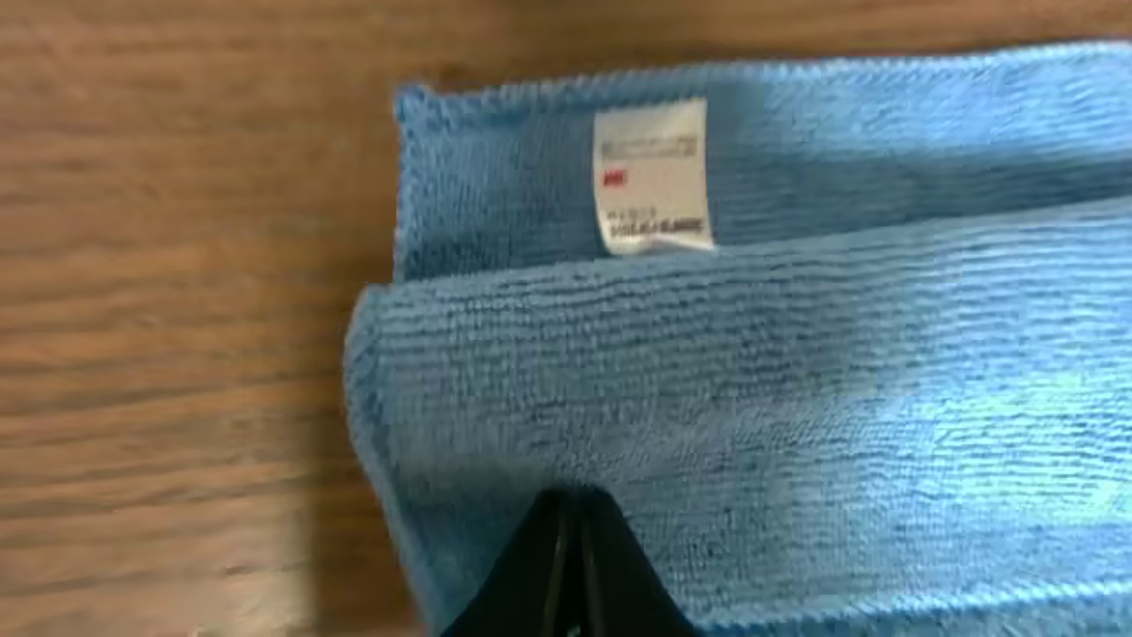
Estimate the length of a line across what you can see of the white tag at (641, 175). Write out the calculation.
Actual size ≈ 1.9 cm
Edge pixels: (592, 178), (704, 173)
Apparent size = sqrt((704 - 592)^2 + (178 - 173)^2) = 112 px
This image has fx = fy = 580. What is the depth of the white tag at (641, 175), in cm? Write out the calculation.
Distance from the camera = focal length * actual size / apparent size = 580 * 1.9 / 112 = 9.8 cm
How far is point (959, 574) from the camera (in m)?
0.09
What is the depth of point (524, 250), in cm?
9.3
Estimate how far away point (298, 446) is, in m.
0.10
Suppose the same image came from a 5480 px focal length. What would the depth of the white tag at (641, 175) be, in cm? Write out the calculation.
Distance from the camera = focal length * actual size / apparent size = 5480 * 1.9 / 112 = 93.0 cm
